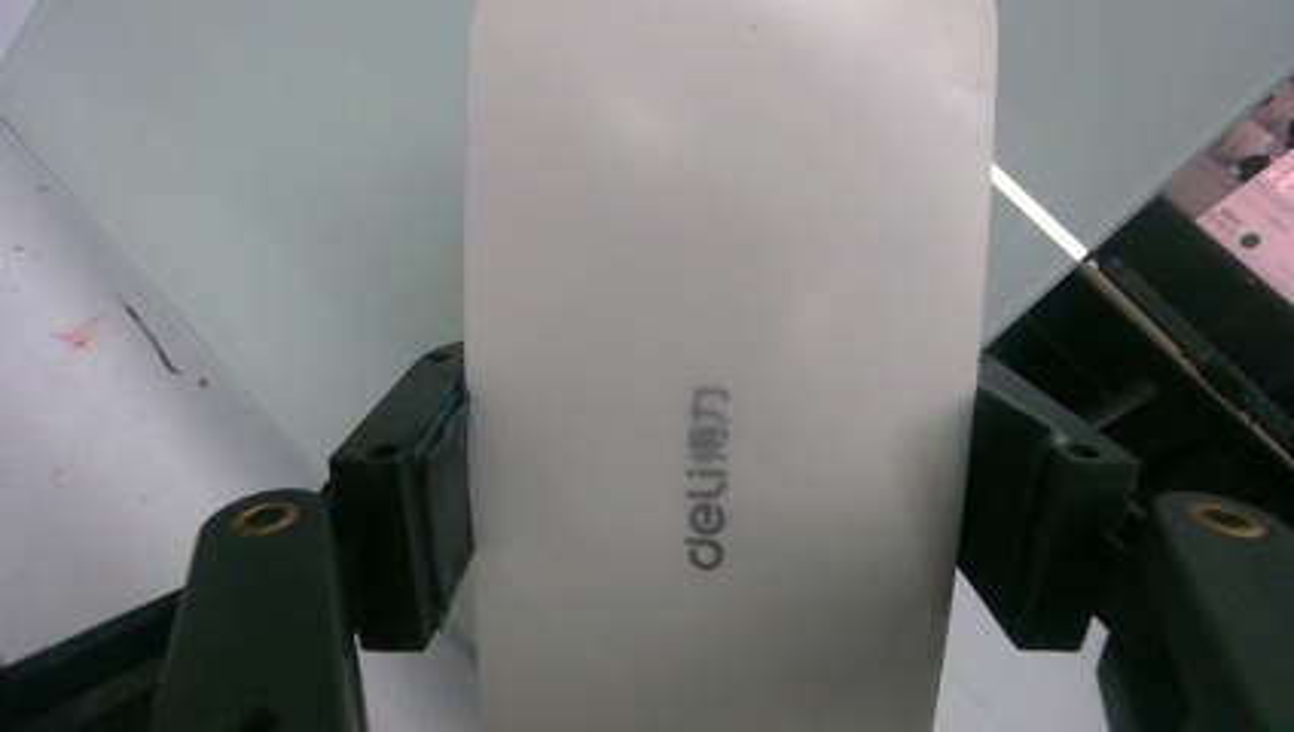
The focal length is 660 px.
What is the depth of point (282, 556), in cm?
6.2
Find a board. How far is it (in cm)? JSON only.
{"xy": [230, 184], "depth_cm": 15.3}
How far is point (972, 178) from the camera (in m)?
0.079
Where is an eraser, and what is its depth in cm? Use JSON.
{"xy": [718, 379], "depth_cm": 8.4}
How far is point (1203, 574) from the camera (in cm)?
6.0
